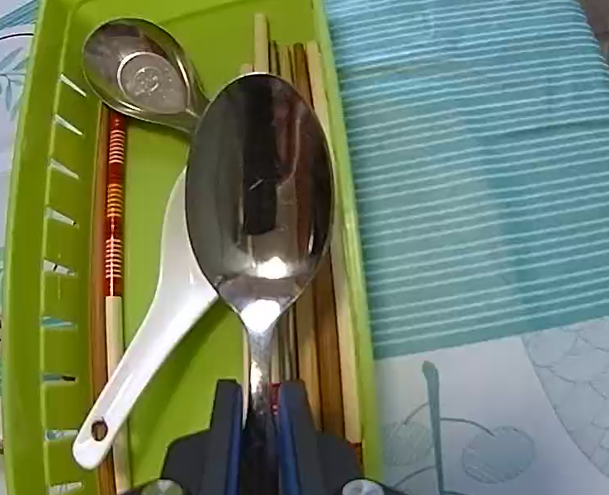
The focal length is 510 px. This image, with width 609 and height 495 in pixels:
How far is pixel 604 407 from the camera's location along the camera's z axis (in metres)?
0.14

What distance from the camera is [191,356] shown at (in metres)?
0.17

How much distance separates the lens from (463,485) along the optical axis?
0.487 feet

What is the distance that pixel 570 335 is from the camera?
153 millimetres

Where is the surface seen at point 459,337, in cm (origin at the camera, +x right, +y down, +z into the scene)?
(5.2, 2.9, 16.1)

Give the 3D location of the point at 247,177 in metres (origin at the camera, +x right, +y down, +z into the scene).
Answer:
(-0.015, -0.019, 0.133)

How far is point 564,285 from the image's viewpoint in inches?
6.18

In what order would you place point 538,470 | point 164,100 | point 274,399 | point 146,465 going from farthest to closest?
point 164,100 → point 146,465 → point 538,470 → point 274,399

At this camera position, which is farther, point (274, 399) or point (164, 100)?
point (164, 100)

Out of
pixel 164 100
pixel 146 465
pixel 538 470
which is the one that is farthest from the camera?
pixel 164 100

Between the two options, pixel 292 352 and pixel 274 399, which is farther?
pixel 292 352

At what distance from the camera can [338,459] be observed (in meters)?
0.09

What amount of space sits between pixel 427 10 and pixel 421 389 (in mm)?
150

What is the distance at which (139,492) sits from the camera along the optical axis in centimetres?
7.4

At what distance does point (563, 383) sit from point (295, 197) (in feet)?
0.35

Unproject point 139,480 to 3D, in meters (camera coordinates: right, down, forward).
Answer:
(-0.060, 0.087, 0.167)

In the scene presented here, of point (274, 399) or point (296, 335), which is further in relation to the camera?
point (296, 335)

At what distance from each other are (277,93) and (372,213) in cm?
6.0

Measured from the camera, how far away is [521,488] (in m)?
0.14

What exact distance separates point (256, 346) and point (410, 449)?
0.07 meters

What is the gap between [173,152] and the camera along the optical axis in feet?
0.64

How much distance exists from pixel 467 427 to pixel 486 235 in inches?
2.55

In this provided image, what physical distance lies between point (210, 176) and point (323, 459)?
7.8 centimetres
